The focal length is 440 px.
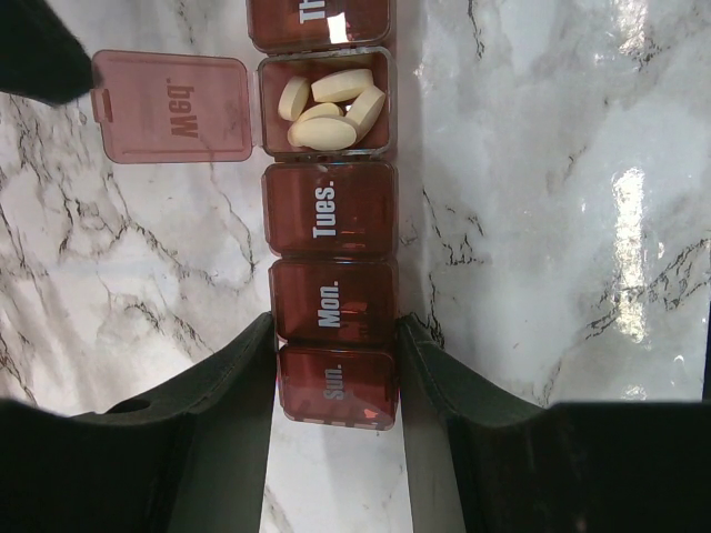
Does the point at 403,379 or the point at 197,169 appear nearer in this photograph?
the point at 403,379

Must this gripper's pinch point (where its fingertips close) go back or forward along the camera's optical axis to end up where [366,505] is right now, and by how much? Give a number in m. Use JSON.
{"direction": "forward", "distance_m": 0.030}

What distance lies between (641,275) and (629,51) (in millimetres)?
62

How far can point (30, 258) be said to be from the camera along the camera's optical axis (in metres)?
0.202

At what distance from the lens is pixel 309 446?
0.180 m

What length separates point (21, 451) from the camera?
0.040 meters

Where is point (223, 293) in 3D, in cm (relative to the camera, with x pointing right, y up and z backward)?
(-5.4, -0.9, -17.3)

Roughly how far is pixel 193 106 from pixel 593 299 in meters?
0.131

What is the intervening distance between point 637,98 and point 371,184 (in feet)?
0.247

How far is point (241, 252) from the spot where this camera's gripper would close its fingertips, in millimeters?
49

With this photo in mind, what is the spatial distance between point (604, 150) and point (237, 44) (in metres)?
0.121

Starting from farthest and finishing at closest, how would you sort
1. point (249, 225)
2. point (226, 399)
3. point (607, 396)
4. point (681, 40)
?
point (249, 225), point (607, 396), point (681, 40), point (226, 399)

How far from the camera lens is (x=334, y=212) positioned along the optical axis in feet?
0.407

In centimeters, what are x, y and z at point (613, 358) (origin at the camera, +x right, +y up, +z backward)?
(8.0, -2.7, -13.5)

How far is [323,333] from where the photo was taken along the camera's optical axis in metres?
0.135

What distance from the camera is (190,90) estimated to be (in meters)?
0.120

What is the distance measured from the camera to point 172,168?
6.52 inches

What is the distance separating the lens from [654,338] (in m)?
0.130

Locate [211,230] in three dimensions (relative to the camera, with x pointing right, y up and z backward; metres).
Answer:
(-0.057, 0.016, -0.167)

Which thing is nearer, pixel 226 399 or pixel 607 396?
pixel 226 399

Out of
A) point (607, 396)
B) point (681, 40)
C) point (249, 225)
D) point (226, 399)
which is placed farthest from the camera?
point (249, 225)

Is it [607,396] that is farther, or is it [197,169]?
[197,169]

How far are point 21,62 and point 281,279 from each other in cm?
8.2

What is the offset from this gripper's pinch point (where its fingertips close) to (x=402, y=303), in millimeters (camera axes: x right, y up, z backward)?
(22, 8, -2)

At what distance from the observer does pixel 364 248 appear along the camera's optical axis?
0.410 feet

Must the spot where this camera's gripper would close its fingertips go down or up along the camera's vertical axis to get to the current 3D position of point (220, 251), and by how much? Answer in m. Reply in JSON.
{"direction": "up", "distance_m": 0.027}

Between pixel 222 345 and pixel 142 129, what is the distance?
94 millimetres
